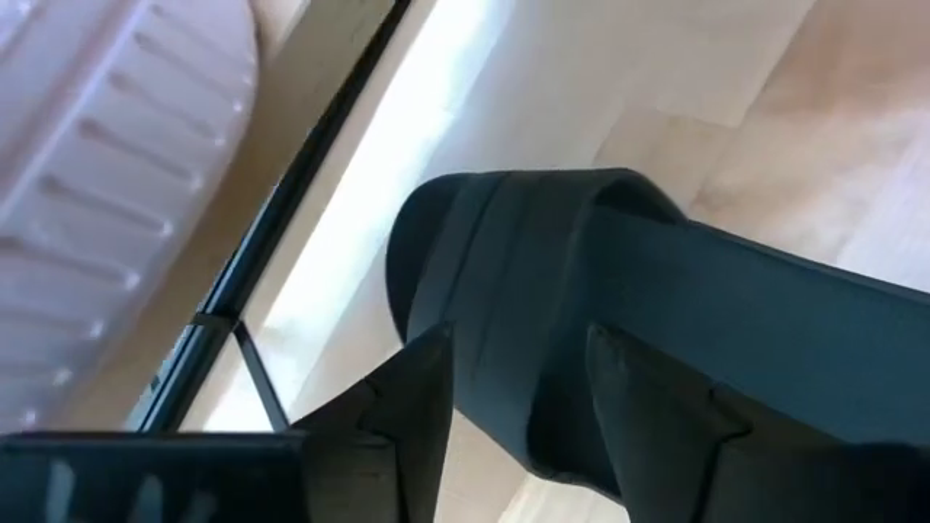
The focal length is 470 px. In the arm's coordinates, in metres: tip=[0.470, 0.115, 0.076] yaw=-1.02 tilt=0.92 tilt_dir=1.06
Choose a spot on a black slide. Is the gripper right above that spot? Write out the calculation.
Black slide: at (621, 299)
Going straight down, the gripper lands at: (554, 367)
Offset right in the picture ≈ 0.011 m
Offset up in the picture ≈ 0.026 m
Picture right, in the arm's axes = (cos(yaw), sin(yaw)) = (cos(-1.02), sin(-1.02)) = (0.523, -0.852)
Picture up, in the arm's axes = (-sin(yaw), cos(yaw)) = (0.852, 0.523)
Move = offset right × picture right + offset up × picture up = 0.011 × (0.523, -0.852) + 0.026 × (0.852, 0.523) = (0.028, 0.004) m
New position = tip + move = (0.470, 0.115) + (0.028, 0.004) = (0.498, 0.119) m
Length of the move = √(0.028² + 0.004²) = 0.028 m
Lined up (within 0.02 m)? 0.028 ≥ 0.02, so no
